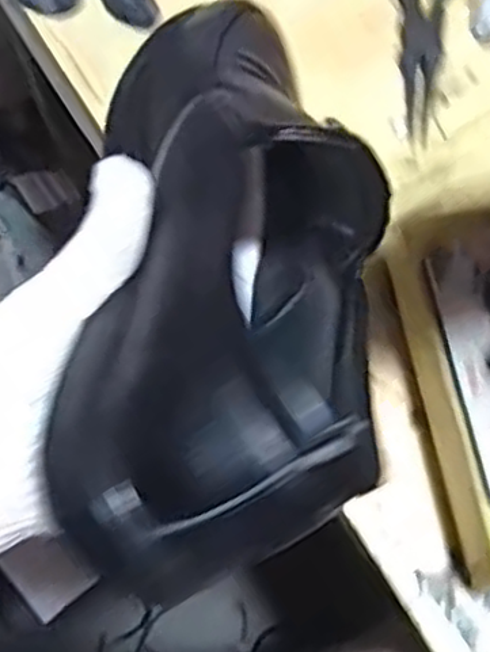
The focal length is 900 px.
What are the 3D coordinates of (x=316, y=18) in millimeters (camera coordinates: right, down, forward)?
(41, -174, 513)

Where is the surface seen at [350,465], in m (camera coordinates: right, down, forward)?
(0.029, 0.038, 0.246)

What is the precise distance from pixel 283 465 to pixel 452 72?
334 mm

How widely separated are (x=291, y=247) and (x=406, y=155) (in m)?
0.122

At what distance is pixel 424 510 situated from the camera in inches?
16.09

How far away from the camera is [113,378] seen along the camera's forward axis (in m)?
0.280

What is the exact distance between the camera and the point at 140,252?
0.308 m

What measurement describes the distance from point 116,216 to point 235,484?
110 millimetres

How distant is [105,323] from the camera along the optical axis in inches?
11.90

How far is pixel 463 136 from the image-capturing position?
1.591 feet

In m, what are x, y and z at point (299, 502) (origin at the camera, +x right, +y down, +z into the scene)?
(0.015, 0.049, 0.251)

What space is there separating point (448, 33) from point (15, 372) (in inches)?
13.07

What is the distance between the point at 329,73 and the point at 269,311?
0.177 meters

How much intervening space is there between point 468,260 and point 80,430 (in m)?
0.187

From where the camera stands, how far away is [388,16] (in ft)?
1.694

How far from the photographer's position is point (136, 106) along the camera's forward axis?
0.362 meters

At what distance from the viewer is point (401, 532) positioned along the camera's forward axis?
1.333 ft

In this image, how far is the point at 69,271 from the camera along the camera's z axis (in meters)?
0.310
